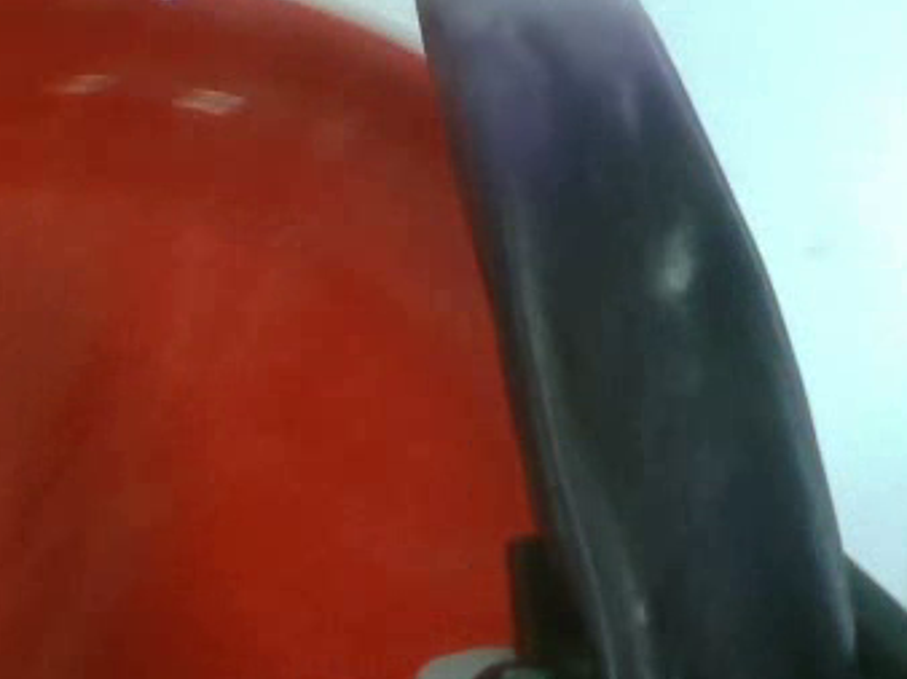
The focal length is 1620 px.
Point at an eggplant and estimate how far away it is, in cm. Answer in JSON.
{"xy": [645, 352], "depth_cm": 15.7}
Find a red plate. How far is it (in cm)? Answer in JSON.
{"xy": [20, 406], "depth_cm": 30.9}
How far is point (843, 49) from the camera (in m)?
0.437
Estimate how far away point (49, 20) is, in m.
0.322
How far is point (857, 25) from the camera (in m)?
0.444
